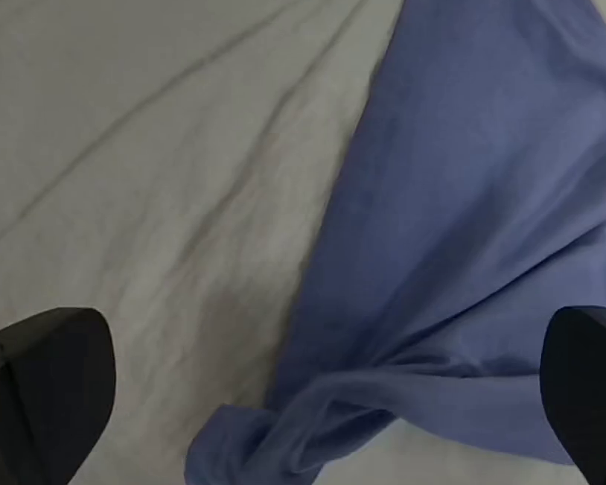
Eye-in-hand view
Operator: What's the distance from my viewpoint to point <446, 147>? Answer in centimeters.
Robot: 22.1 centimeters
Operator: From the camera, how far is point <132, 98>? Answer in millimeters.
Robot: 160 millimeters
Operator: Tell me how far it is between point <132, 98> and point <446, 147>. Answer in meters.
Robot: 0.163 meters
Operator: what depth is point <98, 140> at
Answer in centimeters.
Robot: 15.4 centimeters
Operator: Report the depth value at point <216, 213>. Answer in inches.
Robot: 6.8 inches
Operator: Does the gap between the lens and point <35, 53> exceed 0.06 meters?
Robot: yes
